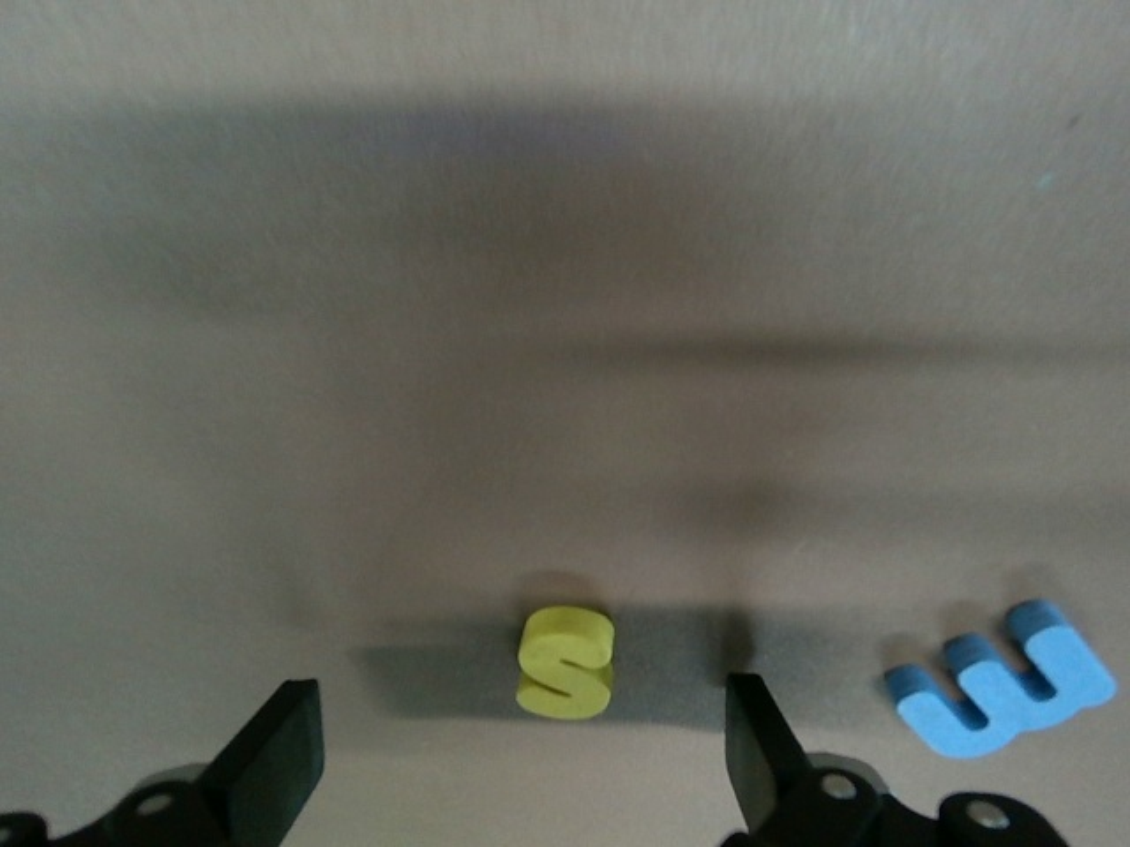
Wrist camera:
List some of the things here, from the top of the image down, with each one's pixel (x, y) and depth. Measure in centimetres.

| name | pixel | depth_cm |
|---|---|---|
| yellow letter S | [565, 653] | 13.6 |
| blue letter W | [1067, 676] | 12.8 |

